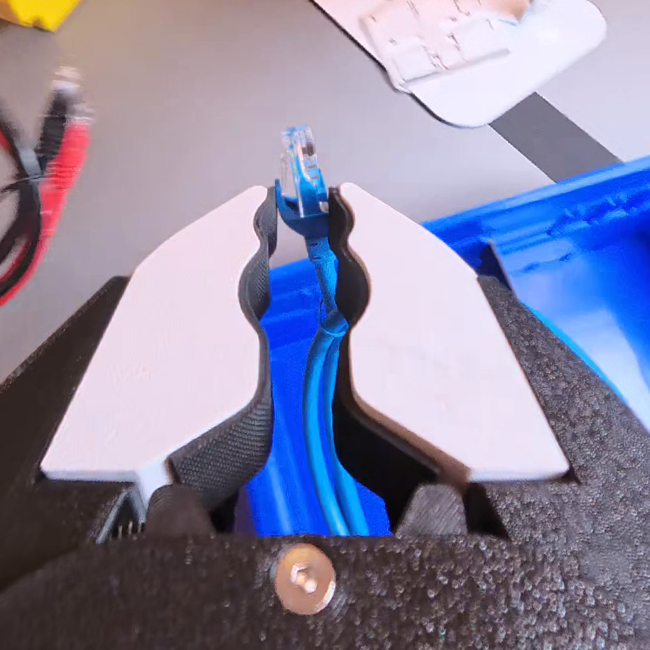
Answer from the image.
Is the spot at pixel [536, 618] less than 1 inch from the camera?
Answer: no
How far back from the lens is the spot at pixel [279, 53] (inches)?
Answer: 14.6 inches.
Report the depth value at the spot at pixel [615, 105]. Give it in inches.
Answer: Somewhere near 13.9 inches.
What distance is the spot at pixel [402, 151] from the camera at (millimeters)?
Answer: The spot at pixel [402, 151] sits about 350 millimeters away.
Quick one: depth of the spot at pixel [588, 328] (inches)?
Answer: Its depth is about 12.6 inches.
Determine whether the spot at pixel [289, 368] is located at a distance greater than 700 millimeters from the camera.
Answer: no
